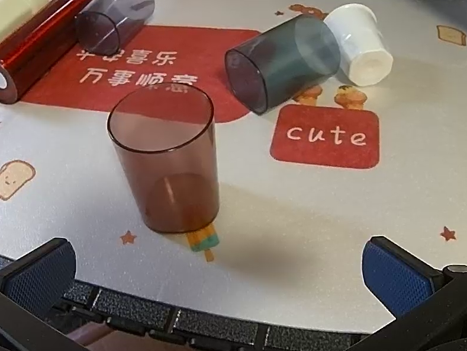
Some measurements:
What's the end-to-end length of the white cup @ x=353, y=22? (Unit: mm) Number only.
85
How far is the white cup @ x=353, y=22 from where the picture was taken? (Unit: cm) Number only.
41.6
